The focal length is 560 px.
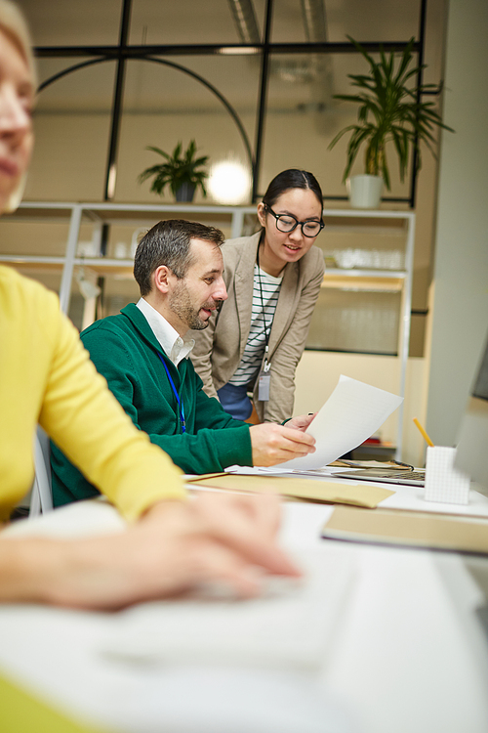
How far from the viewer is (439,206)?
130 inches

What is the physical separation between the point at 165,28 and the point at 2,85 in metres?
4.34

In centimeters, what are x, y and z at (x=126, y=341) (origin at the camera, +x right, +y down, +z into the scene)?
(-26, -5, 124)

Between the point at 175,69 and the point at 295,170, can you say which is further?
the point at 175,69

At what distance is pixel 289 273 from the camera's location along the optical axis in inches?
82.7

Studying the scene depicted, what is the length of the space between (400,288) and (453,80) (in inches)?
49.2

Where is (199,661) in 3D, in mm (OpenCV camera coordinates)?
(-25, 163, 313)

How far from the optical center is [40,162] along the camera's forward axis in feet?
14.3

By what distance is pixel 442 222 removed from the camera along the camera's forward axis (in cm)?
329

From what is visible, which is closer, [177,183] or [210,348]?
[210,348]

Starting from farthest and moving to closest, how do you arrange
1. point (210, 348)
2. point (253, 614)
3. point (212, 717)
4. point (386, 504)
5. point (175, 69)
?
point (175, 69) > point (210, 348) > point (386, 504) > point (253, 614) > point (212, 717)

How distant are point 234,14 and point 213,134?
31.1 inches

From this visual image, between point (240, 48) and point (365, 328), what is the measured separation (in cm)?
223

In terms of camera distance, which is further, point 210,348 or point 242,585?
point 210,348

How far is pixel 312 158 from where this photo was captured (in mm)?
3998

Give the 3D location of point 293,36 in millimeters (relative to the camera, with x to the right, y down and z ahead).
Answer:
(361, -2412, 4129)

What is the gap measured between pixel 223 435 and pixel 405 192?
329 centimetres

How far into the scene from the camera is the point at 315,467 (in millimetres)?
1214

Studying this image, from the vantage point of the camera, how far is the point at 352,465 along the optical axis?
1.47 meters

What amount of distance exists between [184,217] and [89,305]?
0.90 m

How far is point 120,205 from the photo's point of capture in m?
3.58

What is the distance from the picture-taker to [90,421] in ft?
2.29

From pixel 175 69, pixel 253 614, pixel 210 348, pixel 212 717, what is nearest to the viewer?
pixel 212 717
